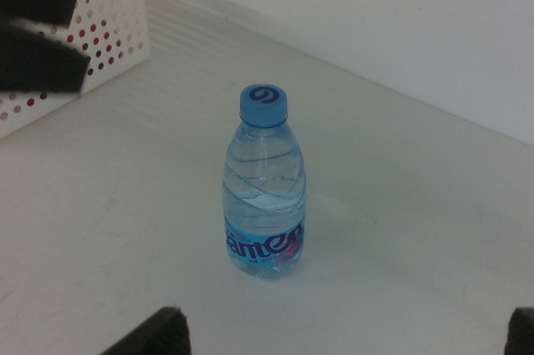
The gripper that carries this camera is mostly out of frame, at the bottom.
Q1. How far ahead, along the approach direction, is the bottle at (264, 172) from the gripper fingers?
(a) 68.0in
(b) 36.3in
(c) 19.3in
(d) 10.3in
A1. d

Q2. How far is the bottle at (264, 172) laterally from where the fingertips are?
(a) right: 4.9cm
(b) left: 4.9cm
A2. b

